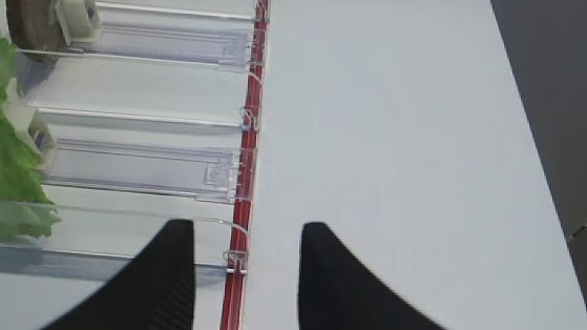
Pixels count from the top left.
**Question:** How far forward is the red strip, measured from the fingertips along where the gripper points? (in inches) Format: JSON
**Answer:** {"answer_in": 5.1}

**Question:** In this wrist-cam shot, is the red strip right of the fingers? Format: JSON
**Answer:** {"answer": false}

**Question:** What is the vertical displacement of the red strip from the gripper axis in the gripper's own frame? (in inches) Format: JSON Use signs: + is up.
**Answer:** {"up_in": -4.8}

